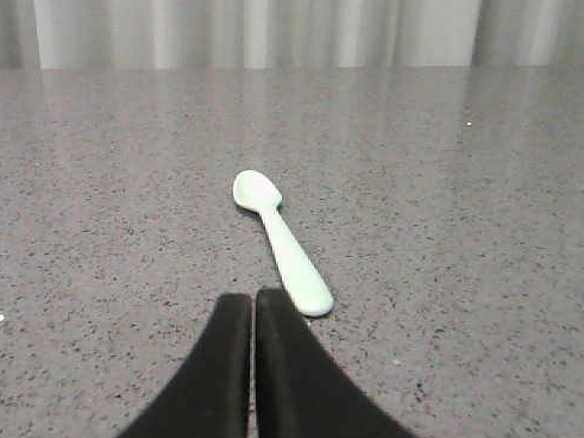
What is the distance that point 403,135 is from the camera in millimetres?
548

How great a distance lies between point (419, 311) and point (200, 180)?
0.659ft

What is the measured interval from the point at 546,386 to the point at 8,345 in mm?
242

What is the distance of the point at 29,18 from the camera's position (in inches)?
28.47

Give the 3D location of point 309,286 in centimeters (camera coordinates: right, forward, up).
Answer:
(0.9, 31.6, -3.5)

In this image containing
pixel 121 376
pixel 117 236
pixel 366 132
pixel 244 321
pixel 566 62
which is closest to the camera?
pixel 244 321

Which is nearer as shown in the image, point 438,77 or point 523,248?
point 523,248

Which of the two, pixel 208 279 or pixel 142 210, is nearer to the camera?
pixel 208 279

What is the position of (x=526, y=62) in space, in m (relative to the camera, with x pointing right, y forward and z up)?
(0.321, 0.831, 0.216)

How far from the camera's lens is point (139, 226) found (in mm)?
375

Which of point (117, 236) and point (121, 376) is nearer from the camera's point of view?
point (121, 376)

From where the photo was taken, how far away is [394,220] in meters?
0.40

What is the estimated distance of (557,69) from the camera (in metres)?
0.80

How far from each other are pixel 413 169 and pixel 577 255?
5.65 inches

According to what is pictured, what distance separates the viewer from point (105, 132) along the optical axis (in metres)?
0.53

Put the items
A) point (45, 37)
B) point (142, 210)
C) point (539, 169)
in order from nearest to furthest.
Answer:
point (142, 210) → point (539, 169) → point (45, 37)

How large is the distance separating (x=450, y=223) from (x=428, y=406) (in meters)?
0.17

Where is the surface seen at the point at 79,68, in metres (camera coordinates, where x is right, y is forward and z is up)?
(-0.273, 0.732, 0.193)

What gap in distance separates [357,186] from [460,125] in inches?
7.34

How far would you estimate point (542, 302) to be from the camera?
1.069ft

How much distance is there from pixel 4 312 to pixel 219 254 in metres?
0.12

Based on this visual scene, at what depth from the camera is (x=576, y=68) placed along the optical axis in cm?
80.7

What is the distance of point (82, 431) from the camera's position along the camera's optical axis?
0.765 feet
